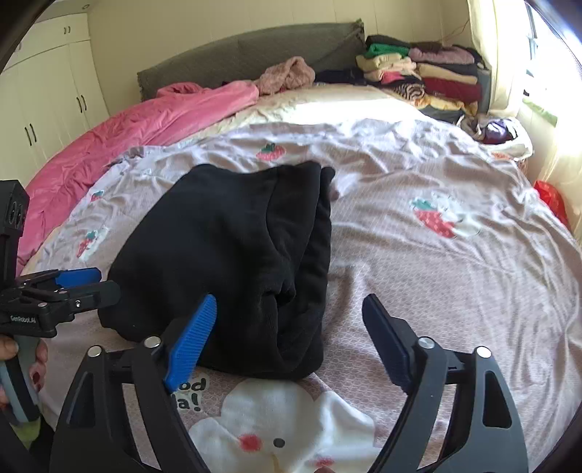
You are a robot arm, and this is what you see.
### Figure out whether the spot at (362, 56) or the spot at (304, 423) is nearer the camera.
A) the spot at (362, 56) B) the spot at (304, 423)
B

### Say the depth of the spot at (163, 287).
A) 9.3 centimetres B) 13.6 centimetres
B

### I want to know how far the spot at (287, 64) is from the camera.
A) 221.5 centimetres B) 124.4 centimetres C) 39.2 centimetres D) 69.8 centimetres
B

